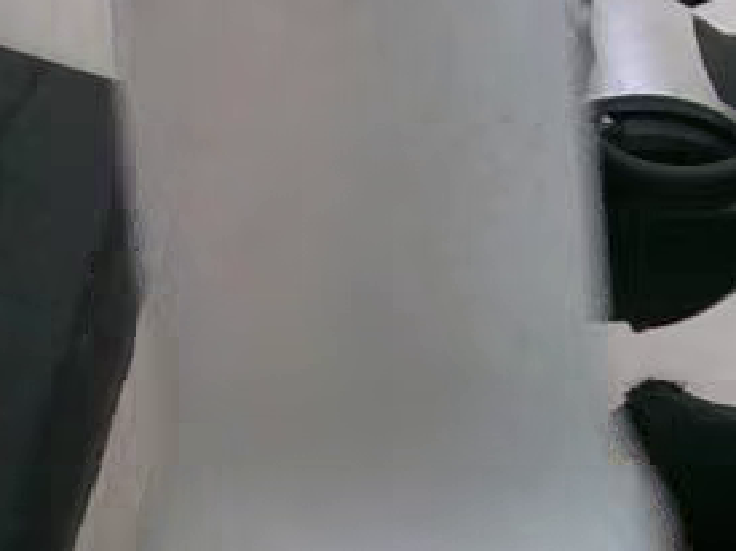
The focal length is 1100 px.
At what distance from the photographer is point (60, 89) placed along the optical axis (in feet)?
2.16

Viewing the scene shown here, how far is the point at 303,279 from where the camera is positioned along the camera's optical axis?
0.234 ft

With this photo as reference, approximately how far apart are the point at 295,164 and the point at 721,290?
0.24 meters

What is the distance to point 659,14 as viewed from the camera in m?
0.29

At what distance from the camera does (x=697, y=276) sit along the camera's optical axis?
0.951 feet

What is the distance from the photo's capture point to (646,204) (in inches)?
10.72

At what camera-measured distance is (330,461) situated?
7.3 centimetres

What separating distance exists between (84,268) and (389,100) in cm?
42.3

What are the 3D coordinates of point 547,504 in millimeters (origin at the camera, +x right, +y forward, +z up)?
(12, 77, -16)

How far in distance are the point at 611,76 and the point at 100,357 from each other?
23.6 centimetres

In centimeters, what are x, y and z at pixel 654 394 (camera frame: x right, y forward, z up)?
(2.0, 8.2, -0.9)

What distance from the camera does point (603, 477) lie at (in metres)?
0.08

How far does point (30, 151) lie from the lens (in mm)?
562

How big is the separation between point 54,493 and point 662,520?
300 mm

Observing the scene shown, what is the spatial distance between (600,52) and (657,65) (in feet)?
0.04

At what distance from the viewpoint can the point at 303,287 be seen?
7.2 centimetres

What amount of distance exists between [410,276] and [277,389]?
0.01 m

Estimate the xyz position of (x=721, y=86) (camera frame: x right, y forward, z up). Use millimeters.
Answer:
(85, 278, 46)
